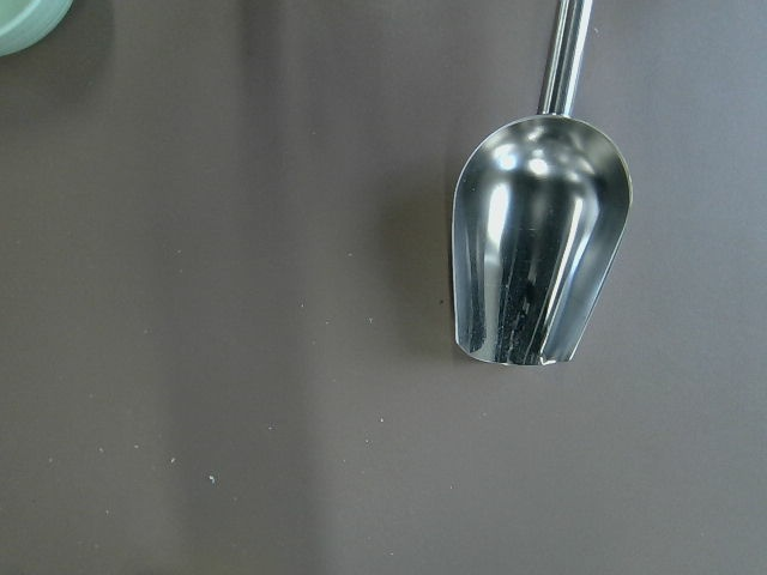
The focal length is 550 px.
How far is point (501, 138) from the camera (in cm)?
29.8
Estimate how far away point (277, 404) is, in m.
0.347
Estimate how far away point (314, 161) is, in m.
0.341
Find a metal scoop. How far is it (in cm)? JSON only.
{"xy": [542, 203], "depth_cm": 31.7}
